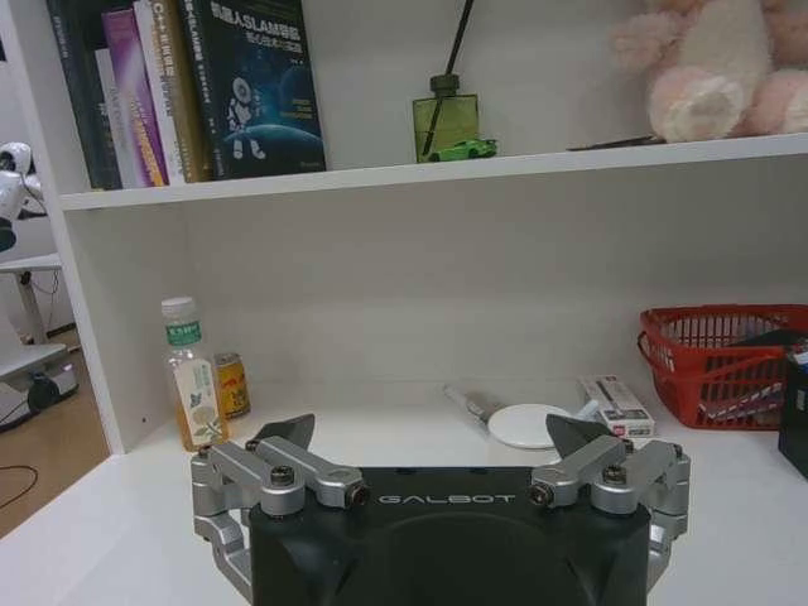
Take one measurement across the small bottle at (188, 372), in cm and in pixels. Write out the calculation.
True span ~ 5.4 cm
Opposite edges: (169, 377), (213, 368)
Apparent span = sqrt((213 - 169)**2 + (377 - 368)**2) = 45 px
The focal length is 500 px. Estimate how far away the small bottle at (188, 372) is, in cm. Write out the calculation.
Depth = focal length * true span / apparent span = 500 * 5.4 / 45 = 60.0 cm
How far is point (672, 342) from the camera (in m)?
0.581
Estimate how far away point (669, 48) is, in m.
0.551
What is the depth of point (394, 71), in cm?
69.0
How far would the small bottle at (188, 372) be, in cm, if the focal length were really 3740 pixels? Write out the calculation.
Depth = focal length * true span / apparent span = 3740 * 5.4 / 45 = 448.8 cm
